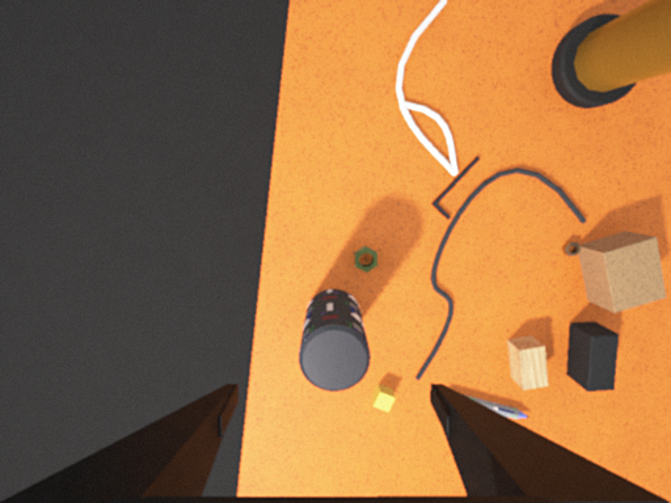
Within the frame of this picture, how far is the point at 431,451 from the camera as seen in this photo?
50.7 centimetres

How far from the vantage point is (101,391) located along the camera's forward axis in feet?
4.234

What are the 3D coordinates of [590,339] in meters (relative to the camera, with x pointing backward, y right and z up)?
(-0.437, 0.288, -0.100)

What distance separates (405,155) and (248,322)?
3.138 feet

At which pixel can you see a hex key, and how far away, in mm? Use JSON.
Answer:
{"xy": [451, 186], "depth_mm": 439}

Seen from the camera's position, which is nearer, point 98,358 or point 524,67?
point 524,67

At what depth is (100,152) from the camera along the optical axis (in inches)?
45.24

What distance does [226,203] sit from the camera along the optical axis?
3.879ft

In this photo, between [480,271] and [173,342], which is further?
[173,342]

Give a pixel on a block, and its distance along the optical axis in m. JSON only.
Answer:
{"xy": [383, 397], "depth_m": 0.469}

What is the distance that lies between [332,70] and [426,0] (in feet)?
0.396

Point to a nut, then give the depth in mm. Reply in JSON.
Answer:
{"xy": [366, 266], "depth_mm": 449}

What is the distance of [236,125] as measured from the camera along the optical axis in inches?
44.90

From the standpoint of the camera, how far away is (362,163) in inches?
17.21

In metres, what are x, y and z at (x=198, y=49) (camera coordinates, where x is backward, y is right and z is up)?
(-1.101, -0.389, 0.575)

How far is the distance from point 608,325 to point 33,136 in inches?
57.31

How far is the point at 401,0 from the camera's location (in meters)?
0.407

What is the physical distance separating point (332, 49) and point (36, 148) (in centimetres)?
114.7

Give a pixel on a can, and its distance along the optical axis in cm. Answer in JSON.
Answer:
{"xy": [333, 342], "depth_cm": 34.6}

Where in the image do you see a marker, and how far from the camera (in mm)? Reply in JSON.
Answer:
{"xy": [502, 409], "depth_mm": 484}

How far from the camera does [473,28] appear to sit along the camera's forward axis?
0.413 m

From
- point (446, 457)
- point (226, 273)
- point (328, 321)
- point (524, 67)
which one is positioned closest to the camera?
point (328, 321)
